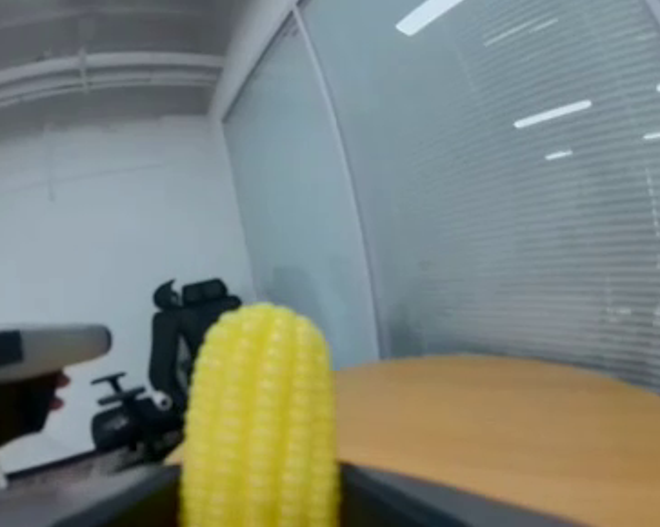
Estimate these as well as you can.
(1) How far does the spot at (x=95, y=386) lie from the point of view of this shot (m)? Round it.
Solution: Approximately 1.33 metres.
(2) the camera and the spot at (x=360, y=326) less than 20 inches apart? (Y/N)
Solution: N
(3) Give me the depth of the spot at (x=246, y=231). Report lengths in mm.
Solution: I'd estimate 2011 millimetres.
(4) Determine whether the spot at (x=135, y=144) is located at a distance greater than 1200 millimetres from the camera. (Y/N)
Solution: Y
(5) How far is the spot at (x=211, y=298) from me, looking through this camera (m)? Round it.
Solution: 1.87 metres from the camera.
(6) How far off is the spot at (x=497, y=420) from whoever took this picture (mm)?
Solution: 426 millimetres from the camera.
